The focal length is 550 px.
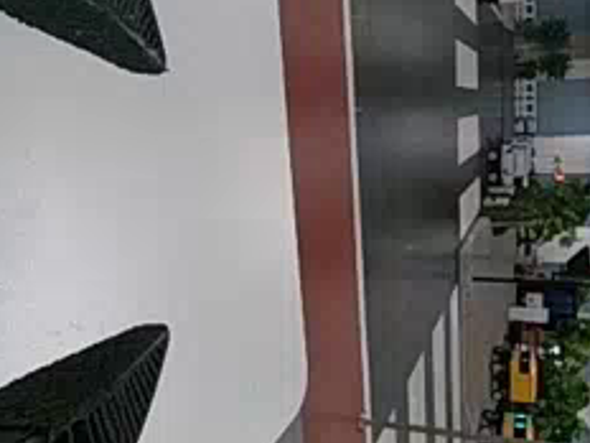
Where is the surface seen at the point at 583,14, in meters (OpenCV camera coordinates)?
(6.224, -4.489, 10.942)

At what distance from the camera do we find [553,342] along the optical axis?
11.318 meters

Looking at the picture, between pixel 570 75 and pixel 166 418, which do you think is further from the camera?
pixel 570 75

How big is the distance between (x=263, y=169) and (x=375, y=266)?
304.7cm

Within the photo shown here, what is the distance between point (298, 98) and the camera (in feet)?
8.379

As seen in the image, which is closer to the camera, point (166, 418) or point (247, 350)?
point (166, 418)

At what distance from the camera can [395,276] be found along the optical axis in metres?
3.958

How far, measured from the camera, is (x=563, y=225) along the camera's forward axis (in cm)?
825.5

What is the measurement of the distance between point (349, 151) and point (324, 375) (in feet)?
4.018

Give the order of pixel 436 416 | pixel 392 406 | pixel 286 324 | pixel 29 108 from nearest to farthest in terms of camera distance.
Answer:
pixel 29 108
pixel 286 324
pixel 392 406
pixel 436 416

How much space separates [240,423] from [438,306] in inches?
201.36

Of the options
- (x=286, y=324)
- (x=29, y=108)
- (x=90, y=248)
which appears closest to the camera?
(x=29, y=108)

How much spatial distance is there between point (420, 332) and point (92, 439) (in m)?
4.672

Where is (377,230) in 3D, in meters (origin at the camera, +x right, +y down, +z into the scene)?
(0.539, 0.057, 3.524)

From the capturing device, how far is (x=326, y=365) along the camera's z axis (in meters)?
2.989

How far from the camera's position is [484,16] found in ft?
26.967

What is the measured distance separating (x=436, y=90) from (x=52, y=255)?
520.6 cm

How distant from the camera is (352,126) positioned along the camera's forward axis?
10.130ft

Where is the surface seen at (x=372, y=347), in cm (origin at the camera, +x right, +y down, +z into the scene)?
(49.8, 79.2, 348.2)

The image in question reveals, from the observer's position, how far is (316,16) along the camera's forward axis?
2.672m

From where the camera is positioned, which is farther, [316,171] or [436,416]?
[436,416]

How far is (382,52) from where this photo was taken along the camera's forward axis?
11.819ft

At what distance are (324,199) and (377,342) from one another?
118.4 cm
